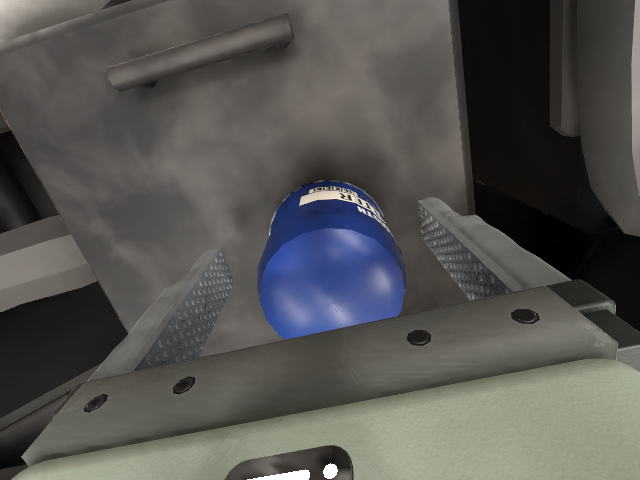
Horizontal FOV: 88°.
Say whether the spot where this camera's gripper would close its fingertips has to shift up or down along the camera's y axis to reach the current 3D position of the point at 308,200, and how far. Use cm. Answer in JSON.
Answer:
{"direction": "up", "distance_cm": 2.3}

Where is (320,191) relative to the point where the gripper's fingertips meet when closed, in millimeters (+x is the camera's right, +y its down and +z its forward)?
(0, -30, 2)

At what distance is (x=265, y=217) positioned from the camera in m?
0.221

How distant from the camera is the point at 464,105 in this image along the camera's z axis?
20.1cm

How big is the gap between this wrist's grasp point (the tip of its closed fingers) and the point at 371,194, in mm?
55

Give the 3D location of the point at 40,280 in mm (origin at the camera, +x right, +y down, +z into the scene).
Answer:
(-217, 31, 256)

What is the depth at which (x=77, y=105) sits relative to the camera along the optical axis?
195mm

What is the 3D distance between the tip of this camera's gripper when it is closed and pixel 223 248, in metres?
0.081

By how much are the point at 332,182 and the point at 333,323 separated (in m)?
0.092

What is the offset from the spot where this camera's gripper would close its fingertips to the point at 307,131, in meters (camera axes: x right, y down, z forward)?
(-0.008, -0.068, 0.015)

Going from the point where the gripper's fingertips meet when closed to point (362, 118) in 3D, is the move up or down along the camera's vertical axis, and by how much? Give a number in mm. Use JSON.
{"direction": "up", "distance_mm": 75}

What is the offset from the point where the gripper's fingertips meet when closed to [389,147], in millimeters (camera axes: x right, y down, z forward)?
(42, -60, 19)

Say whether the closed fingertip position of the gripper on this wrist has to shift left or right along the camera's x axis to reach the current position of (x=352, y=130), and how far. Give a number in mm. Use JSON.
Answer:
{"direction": "right", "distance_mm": 19}

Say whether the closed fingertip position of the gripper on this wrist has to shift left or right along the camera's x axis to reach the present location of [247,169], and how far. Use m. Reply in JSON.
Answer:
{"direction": "left", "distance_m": 0.047}

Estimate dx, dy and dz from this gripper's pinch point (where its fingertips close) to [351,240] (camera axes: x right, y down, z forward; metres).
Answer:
(0.013, -0.002, -0.045)

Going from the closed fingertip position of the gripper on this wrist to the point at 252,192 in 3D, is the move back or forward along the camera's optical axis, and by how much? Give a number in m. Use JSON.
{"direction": "forward", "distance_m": 0.029}

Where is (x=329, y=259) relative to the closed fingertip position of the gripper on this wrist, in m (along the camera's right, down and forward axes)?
(0.003, 0.006, -0.044)

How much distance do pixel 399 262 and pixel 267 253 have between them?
0.200ft

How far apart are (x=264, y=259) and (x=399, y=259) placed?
63 millimetres

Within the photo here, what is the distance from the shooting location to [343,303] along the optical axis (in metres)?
0.149
